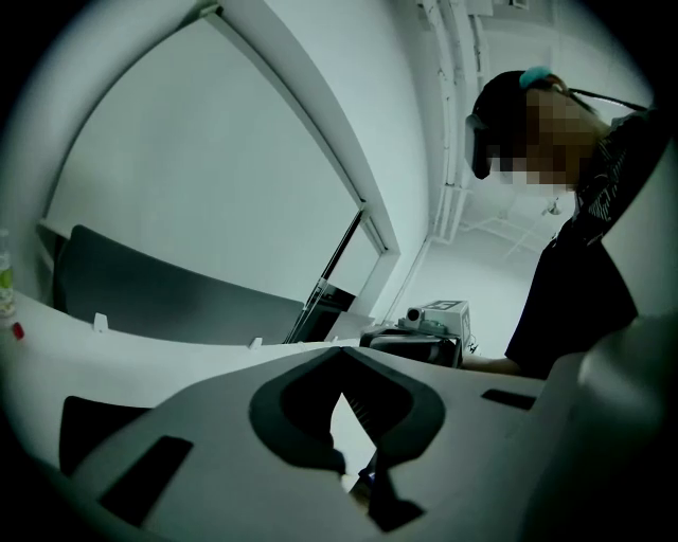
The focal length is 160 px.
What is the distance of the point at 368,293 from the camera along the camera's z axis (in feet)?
5.63

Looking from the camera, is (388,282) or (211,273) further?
(388,282)

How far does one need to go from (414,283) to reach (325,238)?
90.74 inches

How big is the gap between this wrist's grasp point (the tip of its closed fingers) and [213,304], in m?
0.48

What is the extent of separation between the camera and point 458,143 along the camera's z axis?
3.585 feet

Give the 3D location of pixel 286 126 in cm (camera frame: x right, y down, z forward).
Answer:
(-20.2, -56.8, 48.5)

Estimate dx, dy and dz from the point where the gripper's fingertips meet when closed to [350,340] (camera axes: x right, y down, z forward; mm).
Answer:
(93, 538, 1195)

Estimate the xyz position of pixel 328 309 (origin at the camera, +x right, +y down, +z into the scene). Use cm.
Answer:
(-8.9, 36.7, 150.5)

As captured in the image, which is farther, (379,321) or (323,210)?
(379,321)

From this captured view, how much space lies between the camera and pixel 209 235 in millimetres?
464

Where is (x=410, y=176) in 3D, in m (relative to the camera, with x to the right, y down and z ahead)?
(0.609, -0.805, 1.172)

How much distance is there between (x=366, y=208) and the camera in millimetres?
1155

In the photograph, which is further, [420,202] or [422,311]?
[420,202]

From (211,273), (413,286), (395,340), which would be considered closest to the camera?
(395,340)

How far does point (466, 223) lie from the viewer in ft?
7.90

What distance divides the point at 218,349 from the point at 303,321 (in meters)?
0.74

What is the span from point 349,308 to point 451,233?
208.8 cm

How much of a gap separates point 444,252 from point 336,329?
102.57 inches

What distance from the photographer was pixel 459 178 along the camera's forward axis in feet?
4.76

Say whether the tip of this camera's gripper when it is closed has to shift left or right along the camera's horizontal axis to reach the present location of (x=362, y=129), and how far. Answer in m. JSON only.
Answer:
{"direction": "right", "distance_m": 0.103}

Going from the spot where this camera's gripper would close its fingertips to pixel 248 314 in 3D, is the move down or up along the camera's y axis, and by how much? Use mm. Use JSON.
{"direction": "down", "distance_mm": 101}

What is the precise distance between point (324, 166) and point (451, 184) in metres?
1.65

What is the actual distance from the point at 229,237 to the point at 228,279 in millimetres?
175

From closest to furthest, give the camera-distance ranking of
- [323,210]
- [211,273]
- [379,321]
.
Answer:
[211,273], [323,210], [379,321]

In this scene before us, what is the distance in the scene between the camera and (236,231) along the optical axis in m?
0.54

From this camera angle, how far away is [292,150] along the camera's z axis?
0.56 meters

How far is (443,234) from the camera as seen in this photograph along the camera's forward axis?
2.41 m
